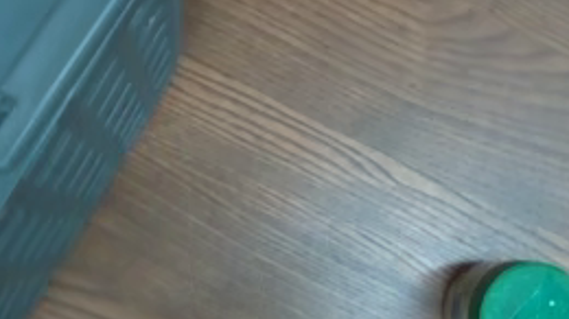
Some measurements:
Prompt: Identify whichever of the spot at pixel (289, 143) and the spot at pixel (508, 315) lies farther from the camera.
Response: The spot at pixel (289, 143) is deeper.

Prompt: Identify whichever of the spot at pixel (49, 228) and the spot at pixel (316, 173) lies farther from the camera.
Response: The spot at pixel (316, 173) is deeper.

Prompt: How far into the scene is the spot at pixel (482, 119), counting from the camera?
Response: It's about 49 centimetres away.

Prompt: Compute the depth of the spot at pixel (351, 197) in camera coordinates.
Response: The spot at pixel (351, 197) sits about 48 centimetres away.

Prompt: distance the spot at pixel (508, 315) and the spot at pixel (289, 143)
Response: 18 centimetres

Prompt: Estimate the distance from the camera to the spot at pixel (270, 228).
Response: The depth is 47 centimetres.

